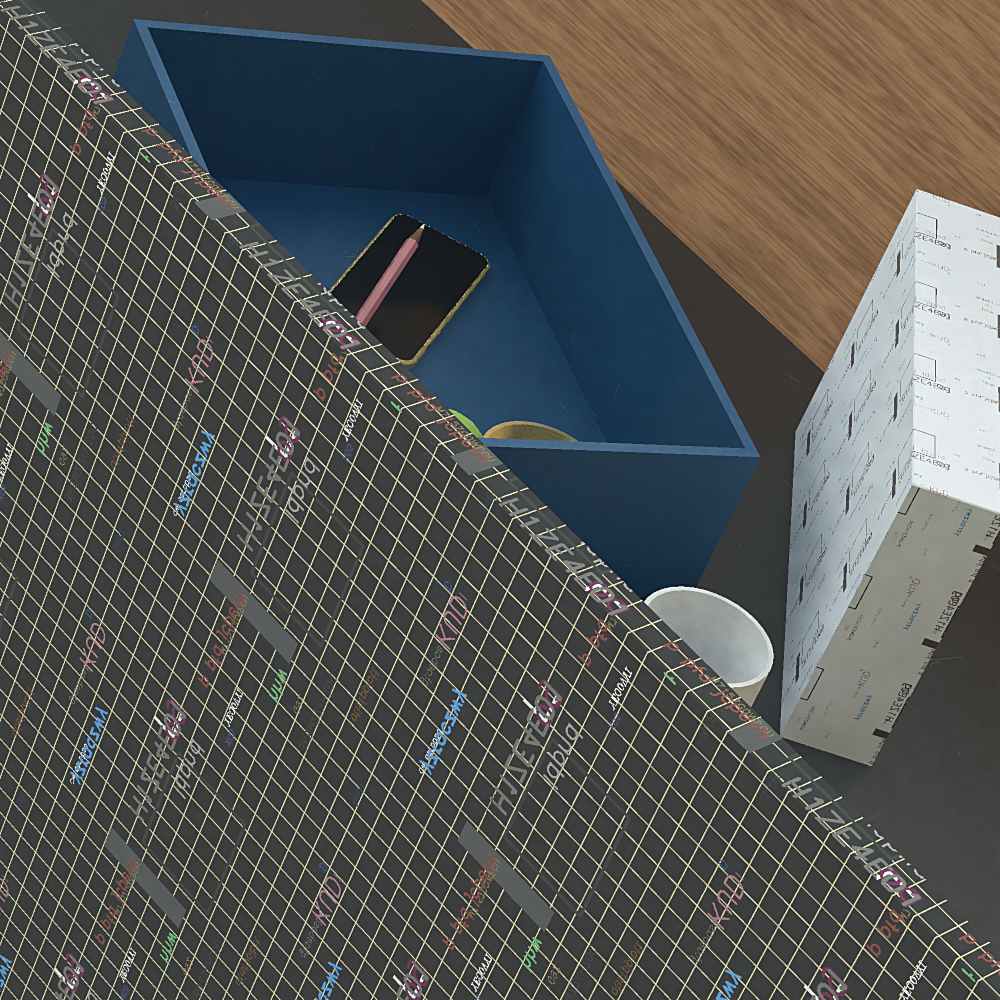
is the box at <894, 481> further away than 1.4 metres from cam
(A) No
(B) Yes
B
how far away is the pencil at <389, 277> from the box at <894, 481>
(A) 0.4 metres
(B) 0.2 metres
A
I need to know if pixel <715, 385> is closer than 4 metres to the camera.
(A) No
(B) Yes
B
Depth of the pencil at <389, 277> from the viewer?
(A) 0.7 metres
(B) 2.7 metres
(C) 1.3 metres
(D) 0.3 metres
B
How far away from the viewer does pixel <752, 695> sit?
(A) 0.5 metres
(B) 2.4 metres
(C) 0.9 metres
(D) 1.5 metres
B
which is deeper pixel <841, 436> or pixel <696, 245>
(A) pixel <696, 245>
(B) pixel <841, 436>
A
